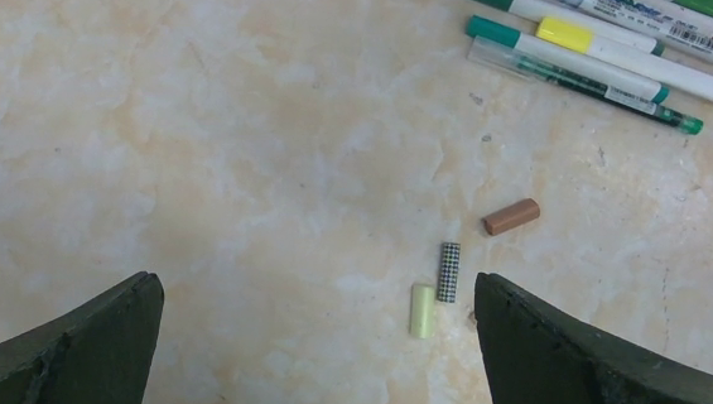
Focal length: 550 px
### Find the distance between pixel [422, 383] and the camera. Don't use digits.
Thirty-two centimetres

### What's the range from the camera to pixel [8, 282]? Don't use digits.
Thirty-three centimetres

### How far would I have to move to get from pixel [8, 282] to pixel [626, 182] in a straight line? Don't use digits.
Thirty-nine centimetres

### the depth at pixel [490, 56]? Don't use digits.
Thirty-four centimetres

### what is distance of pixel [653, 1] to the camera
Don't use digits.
Thirty-four centimetres

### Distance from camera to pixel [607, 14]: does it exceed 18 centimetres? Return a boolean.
True

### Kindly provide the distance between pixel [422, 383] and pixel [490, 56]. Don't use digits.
Twenty centimetres

